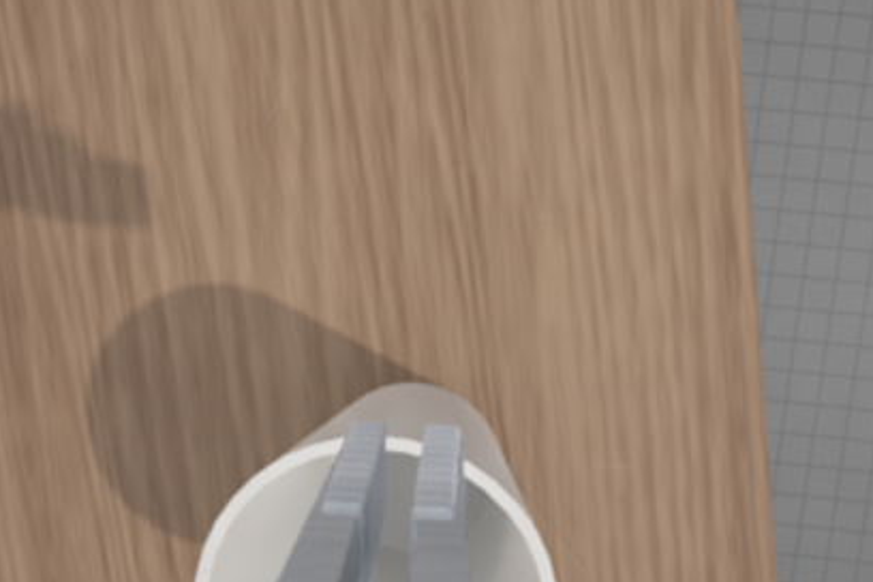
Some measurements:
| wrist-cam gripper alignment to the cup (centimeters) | 4.5 left, 6.0 down |
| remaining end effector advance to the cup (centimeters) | 9.8 |
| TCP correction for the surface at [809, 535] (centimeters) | 12.2 right, 9.0 down |
